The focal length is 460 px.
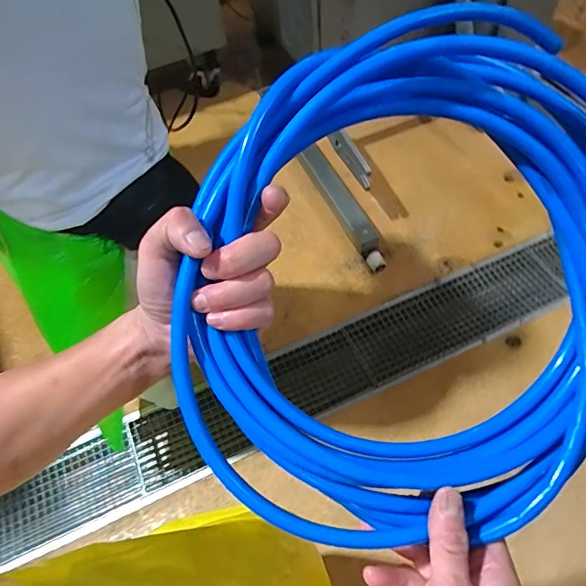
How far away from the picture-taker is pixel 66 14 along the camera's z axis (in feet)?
2.007

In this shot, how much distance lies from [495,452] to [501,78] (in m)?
0.267

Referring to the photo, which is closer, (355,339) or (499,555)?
(499,555)

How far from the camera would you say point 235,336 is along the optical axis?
0.325 metres

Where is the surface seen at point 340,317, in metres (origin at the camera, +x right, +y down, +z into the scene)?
(0.183, 0.095, 1.763)

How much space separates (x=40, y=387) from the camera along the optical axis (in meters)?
0.359

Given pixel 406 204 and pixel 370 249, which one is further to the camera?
pixel 406 204

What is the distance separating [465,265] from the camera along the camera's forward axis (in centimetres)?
181.7

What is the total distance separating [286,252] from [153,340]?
1514mm

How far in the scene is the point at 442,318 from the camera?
1736 millimetres

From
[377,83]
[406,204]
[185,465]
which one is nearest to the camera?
[377,83]

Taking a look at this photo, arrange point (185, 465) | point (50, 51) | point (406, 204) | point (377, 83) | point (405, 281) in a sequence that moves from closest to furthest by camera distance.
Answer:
point (377, 83)
point (50, 51)
point (185, 465)
point (405, 281)
point (406, 204)

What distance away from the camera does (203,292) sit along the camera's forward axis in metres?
0.313

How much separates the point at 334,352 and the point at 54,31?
1.284 metres

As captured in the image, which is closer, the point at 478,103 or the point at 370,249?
the point at 478,103

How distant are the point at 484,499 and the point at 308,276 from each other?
1.520 metres

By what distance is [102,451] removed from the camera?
155.5cm

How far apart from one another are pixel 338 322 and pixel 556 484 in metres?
1.427

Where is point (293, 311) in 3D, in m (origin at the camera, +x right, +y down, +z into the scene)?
(0.002, 0.070, 1.764)

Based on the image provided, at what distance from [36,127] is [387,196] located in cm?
155.7

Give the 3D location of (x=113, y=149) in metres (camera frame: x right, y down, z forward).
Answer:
(-0.312, -0.249, 0.798)

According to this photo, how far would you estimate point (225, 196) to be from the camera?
1.026 feet

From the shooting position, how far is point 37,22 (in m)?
0.600
